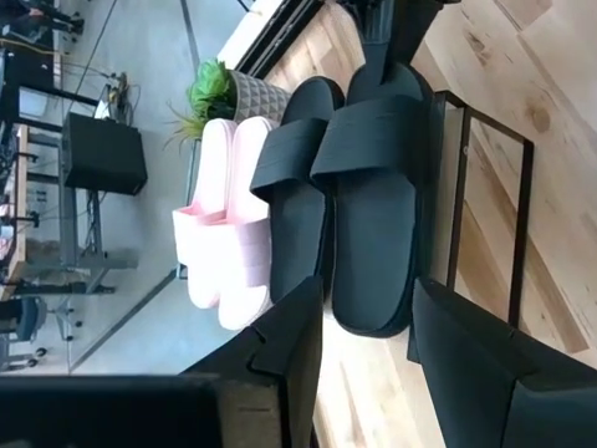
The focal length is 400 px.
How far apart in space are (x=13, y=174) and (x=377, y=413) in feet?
12.423

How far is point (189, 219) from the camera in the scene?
514 millimetres

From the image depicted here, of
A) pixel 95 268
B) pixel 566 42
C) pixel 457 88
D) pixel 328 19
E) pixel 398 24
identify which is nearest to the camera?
pixel 398 24

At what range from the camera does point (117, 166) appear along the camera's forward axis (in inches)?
137.92

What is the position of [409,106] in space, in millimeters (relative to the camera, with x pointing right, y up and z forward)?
(81, 85, 285)

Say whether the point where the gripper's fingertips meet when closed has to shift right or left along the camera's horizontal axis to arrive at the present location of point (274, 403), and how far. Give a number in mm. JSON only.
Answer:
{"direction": "left", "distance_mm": 24}

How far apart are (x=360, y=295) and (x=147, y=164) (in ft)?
11.880

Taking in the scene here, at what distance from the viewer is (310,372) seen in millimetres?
81

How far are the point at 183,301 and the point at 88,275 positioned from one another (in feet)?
4.582

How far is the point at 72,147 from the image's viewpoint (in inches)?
132.78

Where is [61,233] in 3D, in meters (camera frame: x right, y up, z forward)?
(-1.921, -0.077, 3.468)

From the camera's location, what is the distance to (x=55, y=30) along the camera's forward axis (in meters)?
4.837

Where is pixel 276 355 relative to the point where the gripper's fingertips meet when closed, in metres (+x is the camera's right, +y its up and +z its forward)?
(-0.024, -0.001, -0.044)

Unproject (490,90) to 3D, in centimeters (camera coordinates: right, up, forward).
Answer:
(22.0, 15.3, 44.0)

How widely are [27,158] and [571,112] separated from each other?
4046 millimetres

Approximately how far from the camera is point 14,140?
356.5 cm

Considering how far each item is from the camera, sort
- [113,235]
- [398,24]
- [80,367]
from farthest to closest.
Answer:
[80,367]
[113,235]
[398,24]

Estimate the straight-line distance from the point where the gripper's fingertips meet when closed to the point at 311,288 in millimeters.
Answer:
21

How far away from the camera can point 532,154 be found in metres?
0.397

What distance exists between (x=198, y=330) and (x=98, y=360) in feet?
6.477

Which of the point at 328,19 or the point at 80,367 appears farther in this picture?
the point at 80,367

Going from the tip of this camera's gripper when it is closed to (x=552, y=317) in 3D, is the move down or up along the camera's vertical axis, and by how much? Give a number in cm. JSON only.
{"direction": "down", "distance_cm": 7.2}

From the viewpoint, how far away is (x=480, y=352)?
65 millimetres

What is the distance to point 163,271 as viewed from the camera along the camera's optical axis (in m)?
3.192

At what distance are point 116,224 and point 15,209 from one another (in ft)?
2.826

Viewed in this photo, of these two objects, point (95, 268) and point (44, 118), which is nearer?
point (95, 268)

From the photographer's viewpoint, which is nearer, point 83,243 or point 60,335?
point 83,243
